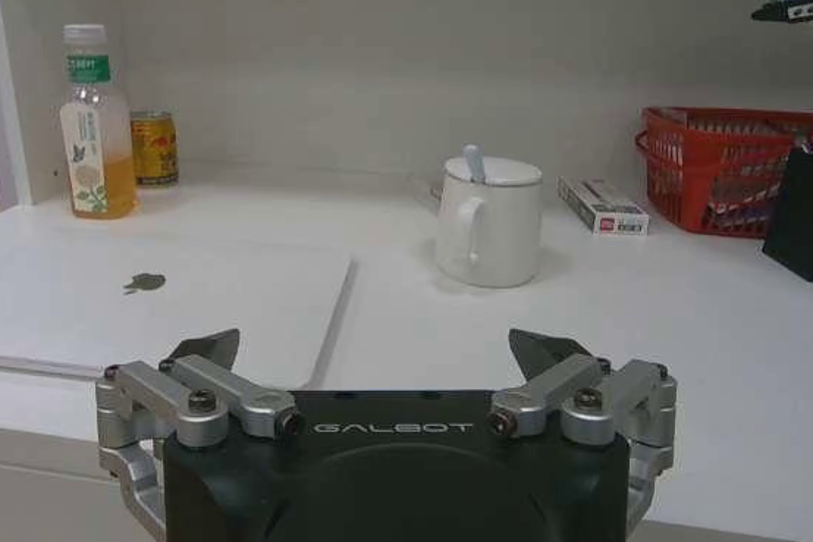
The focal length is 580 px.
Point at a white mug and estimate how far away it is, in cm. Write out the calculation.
Pixel: (487, 218)
Opposite edges: (486, 285), (492, 157)
Span in pixels = √((492 − 486)² + (285 − 157)²) = 128 px
Physical span ≈ 11.2 cm
Depth = focal length × physical span / span in pixels = 580 × 11.2 / 128 = 50.8 cm
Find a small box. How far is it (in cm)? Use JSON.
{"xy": [605, 210], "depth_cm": 62.3}
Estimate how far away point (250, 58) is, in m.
0.803
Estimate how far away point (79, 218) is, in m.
0.626
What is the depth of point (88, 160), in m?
0.600
